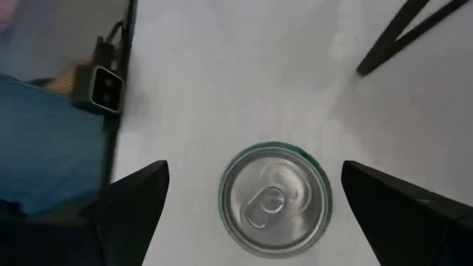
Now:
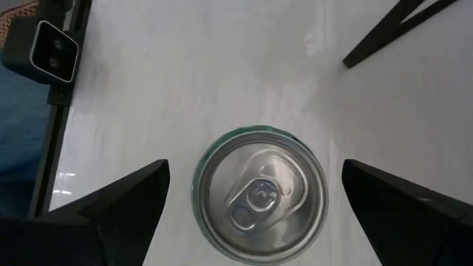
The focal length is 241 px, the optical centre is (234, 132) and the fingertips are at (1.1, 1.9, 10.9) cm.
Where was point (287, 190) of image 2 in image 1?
[293, 195]
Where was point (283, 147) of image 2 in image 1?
[290, 160]
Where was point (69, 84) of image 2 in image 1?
[118, 113]
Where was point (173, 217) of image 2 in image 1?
[204, 221]
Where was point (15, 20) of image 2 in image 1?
[78, 68]
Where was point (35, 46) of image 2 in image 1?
[94, 87]
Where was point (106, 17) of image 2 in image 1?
[143, 54]
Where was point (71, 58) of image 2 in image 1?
[118, 92]
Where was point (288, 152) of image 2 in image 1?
[294, 164]
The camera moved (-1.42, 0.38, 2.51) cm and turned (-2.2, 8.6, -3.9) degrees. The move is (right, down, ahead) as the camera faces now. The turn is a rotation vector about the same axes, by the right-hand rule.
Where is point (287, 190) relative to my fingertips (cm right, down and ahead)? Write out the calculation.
Match in image 1: (293, 195)
Lens distortion: small
Corrected for the turn = (293, 195) rotated by (2.2, -8.6, 3.9) degrees = (251, 186)
Parallax in x = 251 − 287 = -36 px
Pixels from centre = 251 − 234 = 17 px
Depth = (focal length × move right − pixels from centre × move ahead) / parallax = (241 × (-1.42) − 17 × 2.51) / (-36) = (-342.22 − 42.67) / (-36) = -384.89 / (-36) = 10.7 cm
Right of the camera = (x − centre x) × depth / focal length = (287 − 234) × 10.7 / 241 = 2.4 cm
Down from the camera = (y − centre y) × depth / focal length = (190 − 132) × 10.7 / 241 = 2.6 cm
Offset = (right, down, depth) − fingertips = (2.4, 2.6, 10.7) − (1.1, 1.9, 10.9) = (1.3, 0.7, -0.2) cm
Between the fingers? yes
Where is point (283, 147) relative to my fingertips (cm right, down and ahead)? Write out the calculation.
Match in image 1: (290, 160)
Lens distortion: small
Corrected for the turn = (290, 160) rotated by (2.2, -8.6, 3.9) degrees = (251, 153)
Parallax in x = 251 − 283 = -32 px
Pixels from centre = 251 − 234 = 17 px
Depth = (focal length × move right − pixels from centre × move ahead) / parallax = (241 × (-1.42) − 17 × 2.51) / (-32) = (-342.22 − 42.67) / (-32) = -384.89 / (-32) = 12.0 cm
Right of the camera = (x − centre x) × depth / focal length = (283 − 234) × 12.0 / 241 = 2.4 cm
Down from the camera = (y − centre y) × depth / focal length = (147 − 132) × 12.0 / 241 = 0.7 cm
Offset = (right, down, depth) − fingertips = (2.4, 0.7, 12.0) − (1.1, 1.9, 10.9) = (1.3, -1.2, 1.1) cm
Between the fingers? maybe
